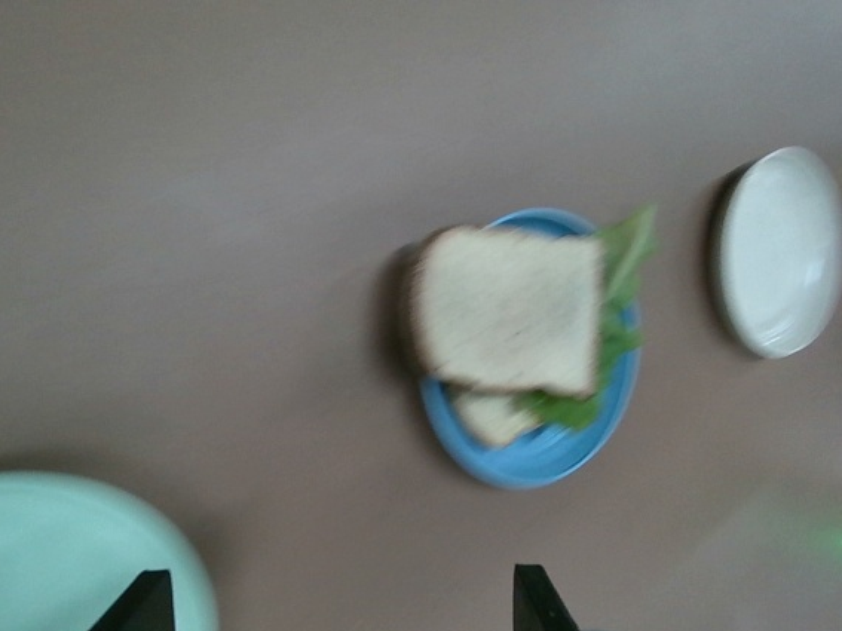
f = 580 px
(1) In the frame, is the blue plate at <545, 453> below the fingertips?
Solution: no
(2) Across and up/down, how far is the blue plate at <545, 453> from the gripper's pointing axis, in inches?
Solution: right 5.3; down 1.3
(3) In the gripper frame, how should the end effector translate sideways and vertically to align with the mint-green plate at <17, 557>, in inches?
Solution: left 6.8; down 1.8
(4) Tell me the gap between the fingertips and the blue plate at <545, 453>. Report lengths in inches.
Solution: 12.2
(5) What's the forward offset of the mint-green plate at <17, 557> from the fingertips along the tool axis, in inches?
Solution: 4.6
